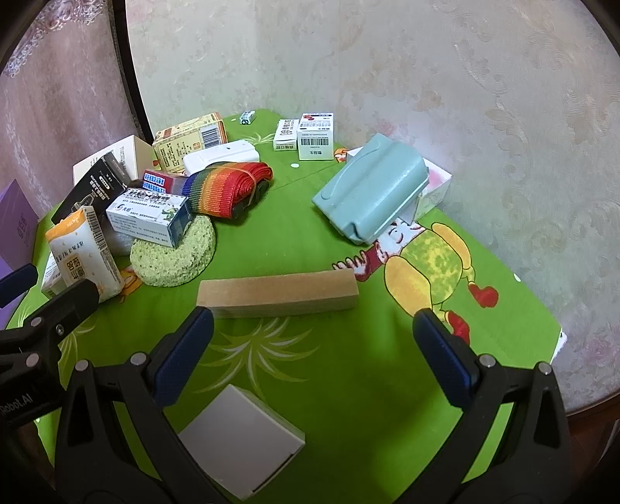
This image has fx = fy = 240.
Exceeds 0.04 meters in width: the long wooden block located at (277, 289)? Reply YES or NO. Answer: NO
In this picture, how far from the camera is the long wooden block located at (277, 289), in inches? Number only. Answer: 5.1
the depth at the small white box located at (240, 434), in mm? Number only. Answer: 67
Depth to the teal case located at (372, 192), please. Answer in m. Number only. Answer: 0.153
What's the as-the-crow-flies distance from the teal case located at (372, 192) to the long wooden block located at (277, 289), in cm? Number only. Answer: 8.7
